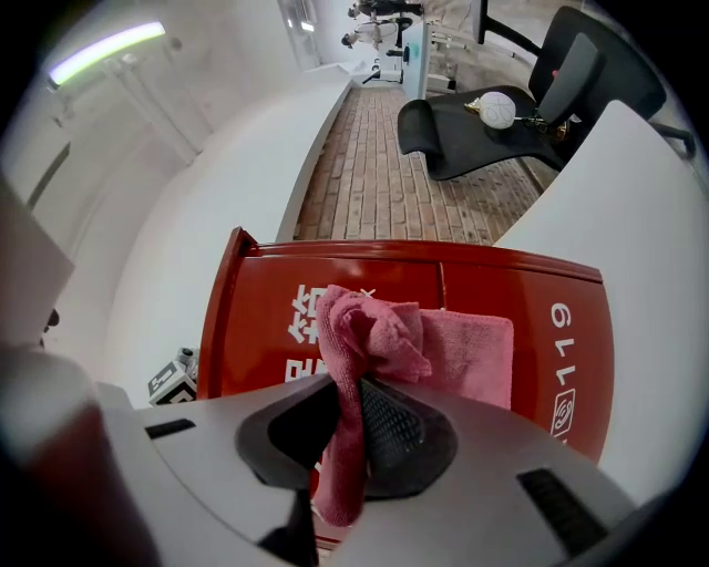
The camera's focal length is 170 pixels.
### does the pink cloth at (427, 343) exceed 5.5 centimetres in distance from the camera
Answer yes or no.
yes

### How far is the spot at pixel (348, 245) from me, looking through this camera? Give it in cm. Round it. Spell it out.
fifteen centimetres

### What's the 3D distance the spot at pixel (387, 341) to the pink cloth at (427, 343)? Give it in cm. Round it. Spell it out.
four centimetres

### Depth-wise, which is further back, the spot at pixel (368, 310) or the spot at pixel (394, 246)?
the spot at pixel (394, 246)

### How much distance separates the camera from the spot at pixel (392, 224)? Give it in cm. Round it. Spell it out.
sixty-three centimetres

